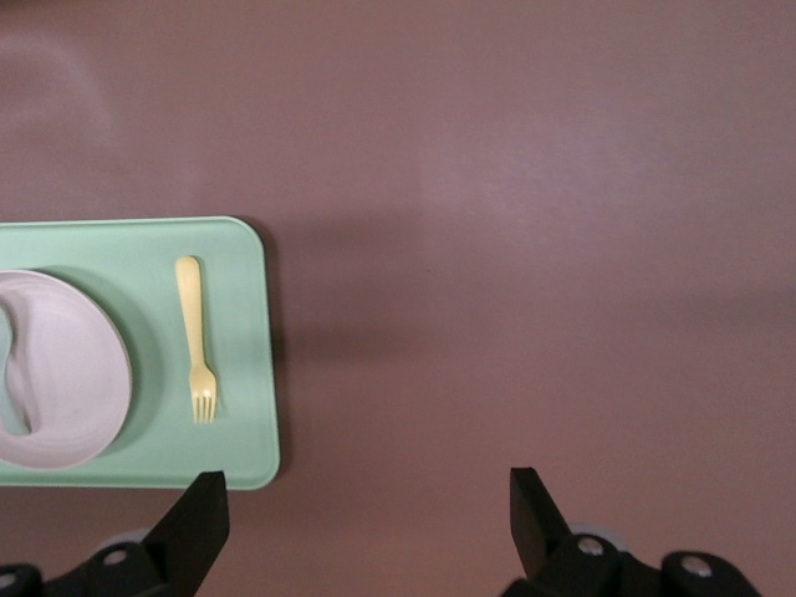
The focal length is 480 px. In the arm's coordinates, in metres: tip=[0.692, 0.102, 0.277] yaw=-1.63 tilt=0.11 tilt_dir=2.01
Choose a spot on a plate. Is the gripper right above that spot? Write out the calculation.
Plate: at (67, 373)
Where the gripper would land: (416, 314)
Gap right in the picture ≈ -0.342 m
Gap up in the picture ≈ -0.061 m
Picture right, in the arm's axes = (cos(yaw), sin(yaw)) = (cos(-1.63), sin(-1.63)) = (-0.059, -0.998)
Picture up, in the arm's axes = (-sin(yaw), cos(yaw)) = (0.998, -0.059)
Move = gap right × picture right + gap up × picture up = -0.342 × (-0.059, -0.998) + (-0.061) × (0.998, -0.059) = (-0.041, 0.345) m
New position = tip + move = (0.692, 0.102) + (-0.041, 0.345) = (0.651, 0.447) m
Distance to move = √((-0.041)² + 0.345²) = 0.347 m
Lined up (within 0.02 m)? 0.347 ≥ 0.02, so no
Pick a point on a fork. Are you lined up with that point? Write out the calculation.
Fork: at (189, 276)
Where the gripper would land: (416, 314)
Gap right in the picture ≈ -0.207 m
Gap up in the picture ≈ 0.035 m
Picture right, in the arm's axes = (cos(yaw), sin(yaw)) = (cos(-1.63), sin(-1.63)) = (-0.059, -0.998)
Picture up, in the arm's axes = (-sin(yaw), cos(yaw)) = (0.998, -0.059)
Move = gap right × picture right + gap up × picture up = -0.207 × (-0.059, -0.998) + 0.035 × (0.998, -0.059) = (0.047, 0.205) m
New position = tip + move = (0.692, 0.102) + (0.047, 0.205) = (0.739, 0.307) m
Distance to move = √(0.047² + 0.205²) = 0.210 m
Lined up (within 0.02 m)? 0.210 ≥ 0.02, so no
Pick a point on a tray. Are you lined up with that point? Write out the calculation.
Tray: at (115, 260)
Where the gripper would land: (416, 314)
Gap right in the picture ≈ -0.281 m
Gap up in the picture ≈ 0.050 m
Picture right, in the arm's axes = (cos(yaw), sin(yaw)) = (cos(-1.63), sin(-1.63)) = (-0.059, -0.998)
Picture up, in the arm's axes = (-sin(yaw), cos(yaw)) = (0.998, -0.059)
Move = gap right × picture right + gap up × picture up = -0.281 × (-0.059, -0.998) + 0.050 × (0.998, -0.059) = (0.066, 0.277) m
New position = tip + move = (0.692, 0.102) + (0.066, 0.277) = (0.758, 0.379) m
Distance to move = √(0.066² + 0.277²) = 0.285 m
Lined up (within 0.02 m)? 0.285 ≥ 0.02, so no
